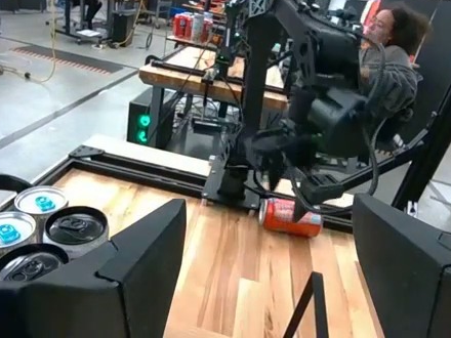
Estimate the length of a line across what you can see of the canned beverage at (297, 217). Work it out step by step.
Actual size ≈ 12.9 cm
Edges: (259, 211), (322, 222)
Size in pixels = √((322 − 259)² + (222 − 211)²) = 64 px
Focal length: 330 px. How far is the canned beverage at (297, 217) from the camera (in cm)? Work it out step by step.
Depth = focal length × actual size ÷ size in pixels = 330 × 12.9 ÷ 64 = 66.5 cm
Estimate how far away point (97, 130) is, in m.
2.90
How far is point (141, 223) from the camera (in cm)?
8.4
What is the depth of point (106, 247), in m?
0.07
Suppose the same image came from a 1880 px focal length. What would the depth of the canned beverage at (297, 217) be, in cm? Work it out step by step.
Depth = focal length × actual size ÷ size in pixels = 1880 × 12.9 ÷ 64 = 378.9 cm
